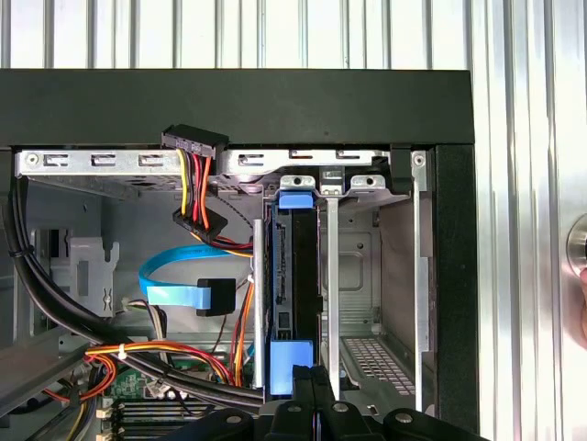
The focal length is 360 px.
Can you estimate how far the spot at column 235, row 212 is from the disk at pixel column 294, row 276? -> around 17 cm
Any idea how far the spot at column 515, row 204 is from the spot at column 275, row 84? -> around 29 cm
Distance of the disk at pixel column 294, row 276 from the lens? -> around 18 cm
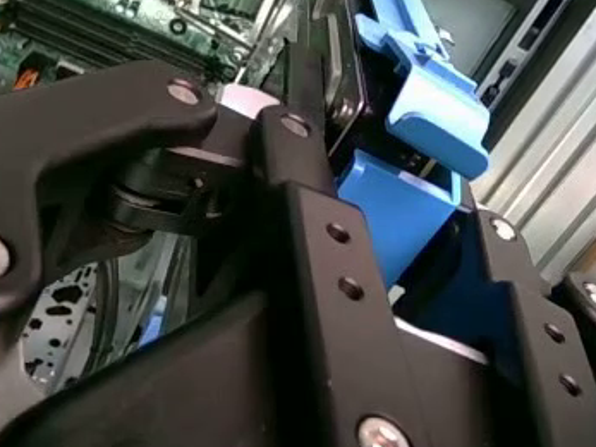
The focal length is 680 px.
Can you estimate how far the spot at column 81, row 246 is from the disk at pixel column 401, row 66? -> around 8 cm
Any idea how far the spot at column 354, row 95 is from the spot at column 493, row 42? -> around 19 cm
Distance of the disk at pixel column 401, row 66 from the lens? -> around 14 cm
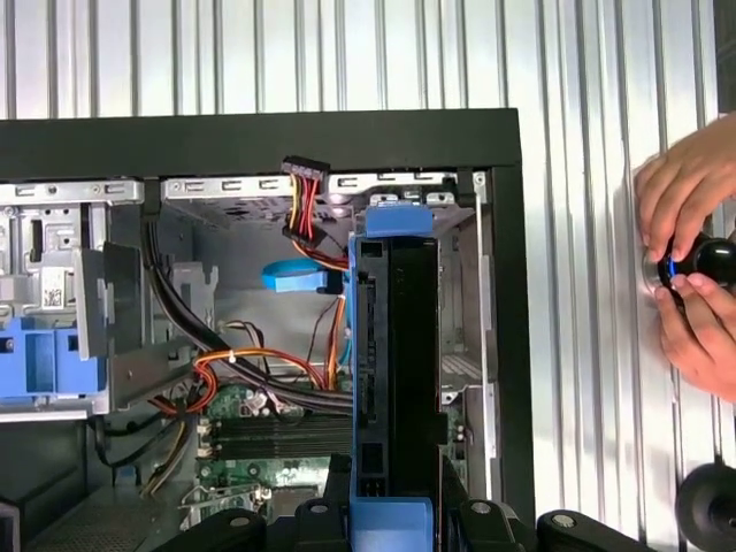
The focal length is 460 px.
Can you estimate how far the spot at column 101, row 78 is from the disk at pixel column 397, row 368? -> around 47 cm
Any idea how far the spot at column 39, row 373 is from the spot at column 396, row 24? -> around 42 cm
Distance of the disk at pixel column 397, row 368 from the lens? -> around 13 cm
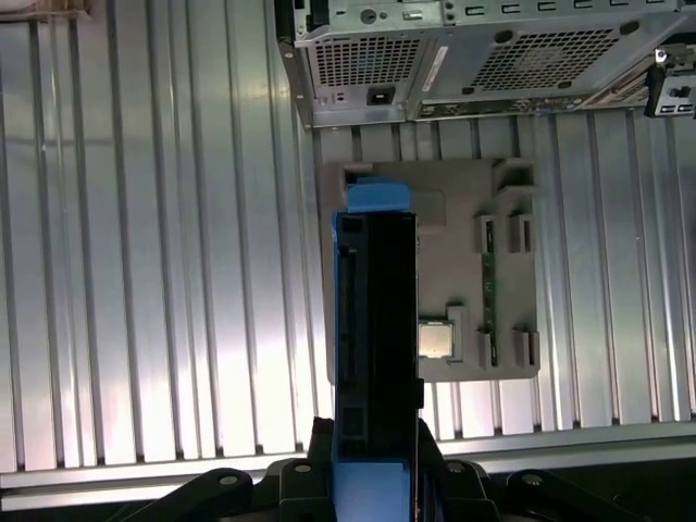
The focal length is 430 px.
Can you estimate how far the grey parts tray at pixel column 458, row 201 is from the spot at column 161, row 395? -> around 35 cm
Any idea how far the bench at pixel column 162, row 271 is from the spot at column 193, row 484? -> around 36 cm
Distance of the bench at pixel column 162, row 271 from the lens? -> around 43 cm
